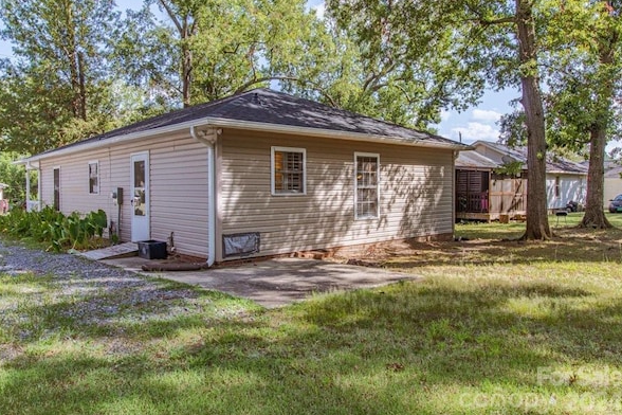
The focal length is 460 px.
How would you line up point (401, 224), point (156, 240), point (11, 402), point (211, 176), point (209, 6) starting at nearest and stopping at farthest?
point (11, 402), point (211, 176), point (156, 240), point (401, 224), point (209, 6)

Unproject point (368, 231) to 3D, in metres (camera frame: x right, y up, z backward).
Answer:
(1.37, -0.56, -10.98)

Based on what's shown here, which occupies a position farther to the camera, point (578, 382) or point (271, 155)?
point (271, 155)

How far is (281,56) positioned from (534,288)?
63.2ft

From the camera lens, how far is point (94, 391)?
314 centimetres

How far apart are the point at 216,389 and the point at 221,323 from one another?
166 centimetres

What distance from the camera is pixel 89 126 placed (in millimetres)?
22158

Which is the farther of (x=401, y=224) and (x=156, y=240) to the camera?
(x=401, y=224)

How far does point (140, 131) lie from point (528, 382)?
28.2 ft

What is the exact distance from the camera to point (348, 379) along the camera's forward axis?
328 centimetres

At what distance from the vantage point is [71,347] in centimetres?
402

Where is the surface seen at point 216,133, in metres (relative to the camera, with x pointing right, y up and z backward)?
(-1.64, 1.27, -7.97)

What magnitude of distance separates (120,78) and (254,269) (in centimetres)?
2016

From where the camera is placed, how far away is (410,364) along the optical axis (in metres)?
3.58

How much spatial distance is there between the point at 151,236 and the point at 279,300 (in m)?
5.13

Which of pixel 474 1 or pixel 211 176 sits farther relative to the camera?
pixel 474 1

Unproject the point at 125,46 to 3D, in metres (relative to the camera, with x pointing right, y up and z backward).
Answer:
(-8.89, 7.73, -22.04)

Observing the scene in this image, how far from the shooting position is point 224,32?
21.1 m

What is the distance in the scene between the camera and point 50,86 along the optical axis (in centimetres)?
2255

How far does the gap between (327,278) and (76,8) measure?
2250 cm

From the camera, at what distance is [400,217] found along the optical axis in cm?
1175

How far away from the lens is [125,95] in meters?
26.5

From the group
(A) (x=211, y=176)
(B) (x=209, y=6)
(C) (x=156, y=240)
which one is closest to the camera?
(A) (x=211, y=176)
